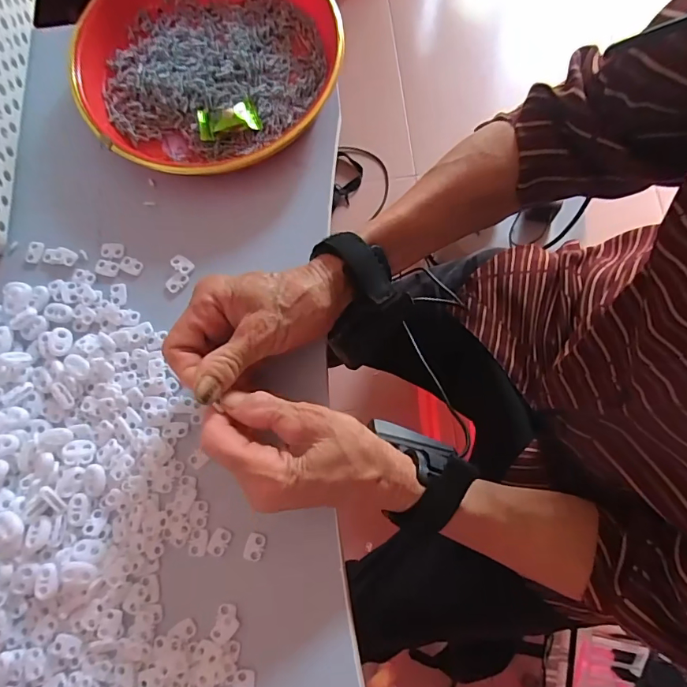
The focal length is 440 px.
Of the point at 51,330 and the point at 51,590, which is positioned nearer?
the point at 51,590

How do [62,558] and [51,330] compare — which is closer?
[62,558]

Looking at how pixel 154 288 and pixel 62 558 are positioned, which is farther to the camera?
pixel 154 288

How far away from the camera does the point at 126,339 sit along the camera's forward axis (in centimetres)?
34.5

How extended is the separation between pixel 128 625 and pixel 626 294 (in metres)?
0.428

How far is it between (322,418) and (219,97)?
29.7 centimetres

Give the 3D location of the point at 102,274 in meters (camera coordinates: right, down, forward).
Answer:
(-0.192, -0.053, 0.365)

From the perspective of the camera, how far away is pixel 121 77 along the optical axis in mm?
405

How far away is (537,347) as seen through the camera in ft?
1.475

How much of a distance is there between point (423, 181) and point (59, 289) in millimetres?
296

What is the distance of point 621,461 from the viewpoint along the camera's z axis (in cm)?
29.6

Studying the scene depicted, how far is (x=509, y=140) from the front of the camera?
1.053 ft

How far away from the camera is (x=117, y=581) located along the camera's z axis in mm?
286

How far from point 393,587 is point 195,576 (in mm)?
302

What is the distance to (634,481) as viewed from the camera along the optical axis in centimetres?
27.9

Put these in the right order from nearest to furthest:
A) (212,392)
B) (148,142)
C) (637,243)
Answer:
(212,392), (148,142), (637,243)

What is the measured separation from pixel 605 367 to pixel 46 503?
0.423 metres

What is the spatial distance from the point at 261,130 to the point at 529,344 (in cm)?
32.7

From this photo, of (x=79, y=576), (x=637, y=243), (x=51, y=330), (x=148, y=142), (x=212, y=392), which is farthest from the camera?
(x=637, y=243)

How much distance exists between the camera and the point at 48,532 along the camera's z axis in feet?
0.979

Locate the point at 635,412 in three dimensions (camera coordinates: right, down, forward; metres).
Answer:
(0.200, 0.048, 0.288)

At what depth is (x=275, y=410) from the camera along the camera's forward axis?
0.255 meters

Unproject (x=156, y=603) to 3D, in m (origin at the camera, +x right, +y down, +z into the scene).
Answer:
(-0.125, 0.177, 0.288)
